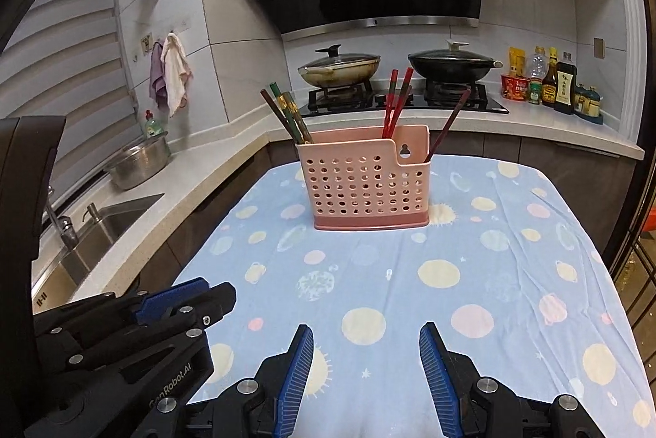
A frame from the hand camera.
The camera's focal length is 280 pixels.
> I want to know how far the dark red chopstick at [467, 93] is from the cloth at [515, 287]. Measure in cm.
26.1 centimetres.
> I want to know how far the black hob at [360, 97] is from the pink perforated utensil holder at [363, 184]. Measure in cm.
74.4 centimetres.
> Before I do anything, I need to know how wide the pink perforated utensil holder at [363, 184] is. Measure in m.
0.180 metres.
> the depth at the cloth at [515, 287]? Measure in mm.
326 millimetres.
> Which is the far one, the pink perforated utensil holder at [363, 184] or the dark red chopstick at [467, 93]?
The pink perforated utensil holder.
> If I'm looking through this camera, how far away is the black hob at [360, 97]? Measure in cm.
93.8 centimetres.
